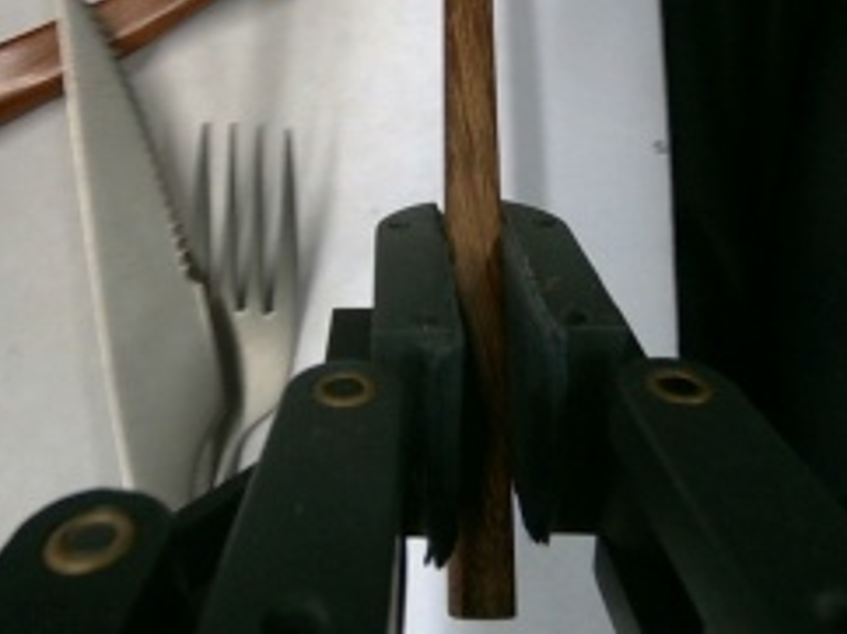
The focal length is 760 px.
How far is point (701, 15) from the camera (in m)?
0.23
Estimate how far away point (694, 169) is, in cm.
21.2
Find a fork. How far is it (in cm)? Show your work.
Location: (250, 264)
Edges: (239, 126), (251, 427)
Size in pixels = sqrt((251 - 239)^2 + (427 - 126)^2) = 301 px
Physical size ≈ 6.6 cm
Depth = focal length * physical size / size in pixels = 760 * 6.6 / 301 = 16.7 cm
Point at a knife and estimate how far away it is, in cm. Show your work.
Location: (152, 306)
Edges: (90, 245), (179, 230)
Size in pixels = sqrt((179 - 90)^2 + (245 - 230)^2) = 90 px
Physical size ≈ 1.7 cm
Depth = focal length * physical size / size in pixels = 760 * 1.7 / 90 = 14.4 cm
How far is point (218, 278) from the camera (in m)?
0.16
